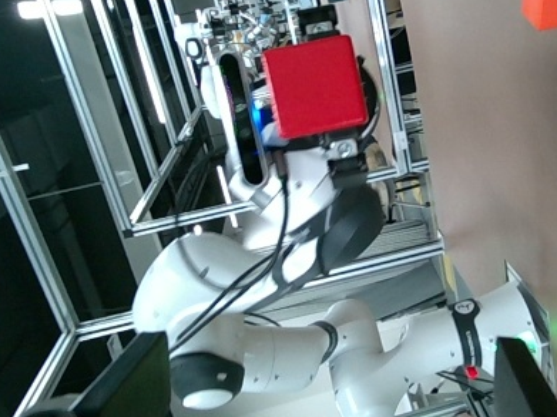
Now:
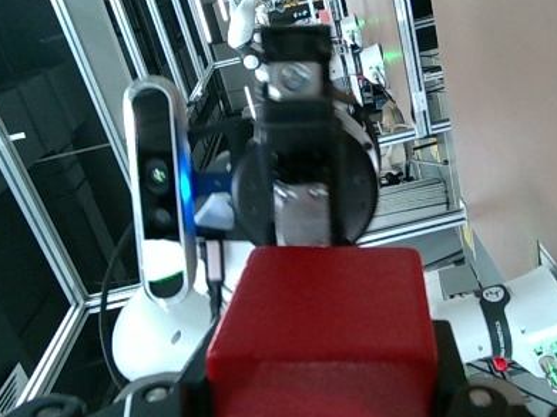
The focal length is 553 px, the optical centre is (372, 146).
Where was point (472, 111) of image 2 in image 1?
[446, 145]
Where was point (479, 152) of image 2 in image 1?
[453, 183]
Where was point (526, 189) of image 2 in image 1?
[494, 213]
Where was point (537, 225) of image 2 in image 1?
[504, 245]
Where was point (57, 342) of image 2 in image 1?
[48, 367]
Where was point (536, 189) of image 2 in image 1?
[502, 212]
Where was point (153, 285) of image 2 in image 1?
moved
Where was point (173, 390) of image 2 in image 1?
on the gripper
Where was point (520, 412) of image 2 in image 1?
on the gripper
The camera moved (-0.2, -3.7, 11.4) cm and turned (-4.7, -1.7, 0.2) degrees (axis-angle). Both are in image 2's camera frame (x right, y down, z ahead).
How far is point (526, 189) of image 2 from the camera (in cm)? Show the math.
Same point in image 1: (494, 213)
Lens distortion: small
Without the rotation = (494, 213) rotated by (4.7, 1.7, -0.2) degrees = (511, 167)
Parallax in y = 167 − 189 = -22 px
Pixels from centre = 167 − 146 = 21 px
Depth = (focal length × move down − pixels from centre × move ahead) / parallax = (553 × (-3.7) − 21 × 11.4) / (-22) = (-2046.1 − 239.4) / (-22) = -2285.5 / (-22) = 103.9 cm
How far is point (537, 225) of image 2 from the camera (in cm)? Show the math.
Same point in image 1: (504, 245)
Lens distortion: small
Without the rotation = (504, 245) rotated by (4.7, 1.7, -0.2) degrees = (520, 199)
Parallax in y = 199 − 225 = -26 px
Pixels from centre = 199 − 146 = 53 px
Depth = (focal length × move down − pixels from centre × move ahead) / parallax = (553 × (-3.7) − 53 × 11.4) / (-26) = (-2046.1 − 604.2) / (-26) = -2650.3 / (-26) = 101.9 cm
